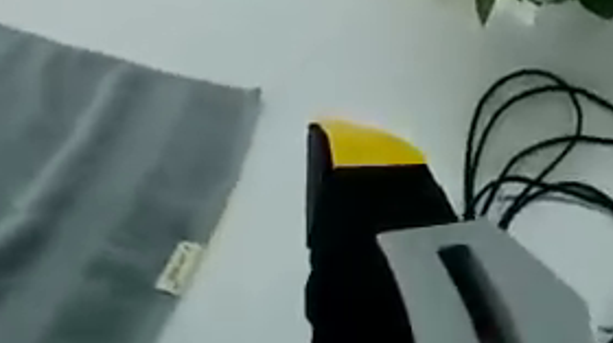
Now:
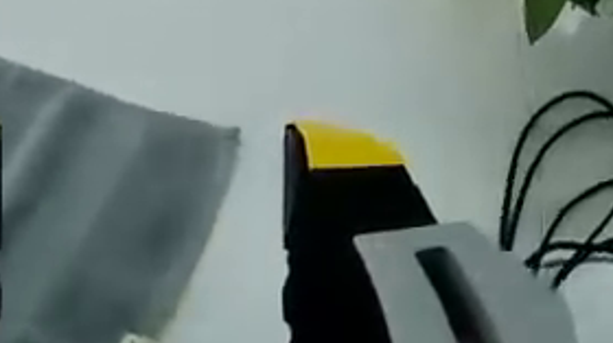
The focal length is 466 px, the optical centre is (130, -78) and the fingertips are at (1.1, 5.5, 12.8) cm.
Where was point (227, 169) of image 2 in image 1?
[252, 120]
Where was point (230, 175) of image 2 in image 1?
[255, 125]
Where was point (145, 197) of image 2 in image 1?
[188, 144]
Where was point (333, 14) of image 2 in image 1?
[330, 8]
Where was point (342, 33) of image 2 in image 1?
[337, 23]
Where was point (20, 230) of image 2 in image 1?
[90, 173]
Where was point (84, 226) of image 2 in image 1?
[141, 166]
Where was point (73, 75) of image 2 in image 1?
[126, 55]
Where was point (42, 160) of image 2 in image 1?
[104, 121]
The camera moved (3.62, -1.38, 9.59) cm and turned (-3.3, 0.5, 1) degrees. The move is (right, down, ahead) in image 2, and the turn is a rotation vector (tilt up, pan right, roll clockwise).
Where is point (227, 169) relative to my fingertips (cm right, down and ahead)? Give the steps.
Match in image 1: (252, 120)
Lens distortion: too large to triangulate
Depth ≈ 24.4 cm
Right of the camera ≈ 5.8 cm
Down from the camera ≈ 14.7 cm
From the fingertips = (right, down, depth) − fingertips = (5.8, 14.7, 24.4) − (1.1, 5.5, 12.8) = (4.7, 9.2, 11.6) cm
Is that point where the fingertips would close? no
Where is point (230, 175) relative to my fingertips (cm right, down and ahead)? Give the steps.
Match in image 1: (255, 125)
Lens distortion: too large to triangulate
Depth ≈ 24.0 cm
Right of the camera ≈ 5.9 cm
Down from the camera ≈ 14.9 cm
From the fingertips = (right, down, depth) − fingertips = (5.9, 14.9, 24.0) − (1.1, 5.5, 12.8) = (4.8, 9.4, 11.2) cm
Is that point where the fingertips would close? no
